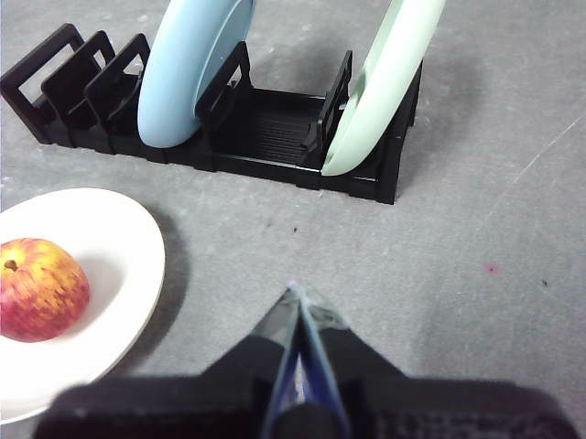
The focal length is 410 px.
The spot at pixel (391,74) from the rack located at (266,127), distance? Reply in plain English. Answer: 0.212 m
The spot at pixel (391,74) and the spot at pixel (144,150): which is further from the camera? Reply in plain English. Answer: Probably the spot at pixel (144,150).
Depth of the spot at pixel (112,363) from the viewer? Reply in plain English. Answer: It's 0.284 m away.
